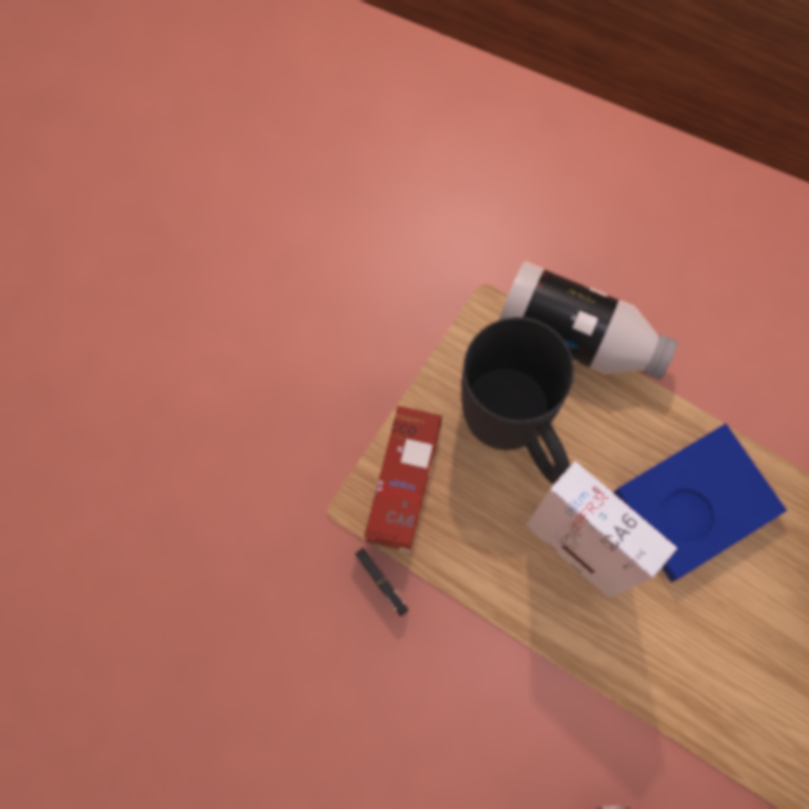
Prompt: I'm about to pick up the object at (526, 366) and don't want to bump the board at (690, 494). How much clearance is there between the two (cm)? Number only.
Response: 4

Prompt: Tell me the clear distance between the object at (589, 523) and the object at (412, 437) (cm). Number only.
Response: 7

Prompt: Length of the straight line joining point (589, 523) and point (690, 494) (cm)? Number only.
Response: 15

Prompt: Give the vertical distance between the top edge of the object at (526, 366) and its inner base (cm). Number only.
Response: 9

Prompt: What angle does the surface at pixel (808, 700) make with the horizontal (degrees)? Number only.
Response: 0

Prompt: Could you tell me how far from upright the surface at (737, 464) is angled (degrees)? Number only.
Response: 90

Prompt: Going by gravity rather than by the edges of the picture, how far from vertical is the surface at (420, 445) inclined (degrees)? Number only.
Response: 90

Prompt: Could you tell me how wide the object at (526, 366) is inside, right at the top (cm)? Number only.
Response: 7

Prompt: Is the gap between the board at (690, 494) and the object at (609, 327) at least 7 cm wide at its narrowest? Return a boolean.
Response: False

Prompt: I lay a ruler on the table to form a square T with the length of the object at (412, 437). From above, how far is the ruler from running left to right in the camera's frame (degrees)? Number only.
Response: 16

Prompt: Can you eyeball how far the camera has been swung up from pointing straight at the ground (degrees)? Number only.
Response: 17

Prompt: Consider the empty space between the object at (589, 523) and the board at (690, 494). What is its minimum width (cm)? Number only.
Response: 2

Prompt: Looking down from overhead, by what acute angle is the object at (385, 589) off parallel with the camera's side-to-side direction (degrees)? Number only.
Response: 53

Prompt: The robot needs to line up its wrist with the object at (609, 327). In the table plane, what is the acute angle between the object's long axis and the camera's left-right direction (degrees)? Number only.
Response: 24

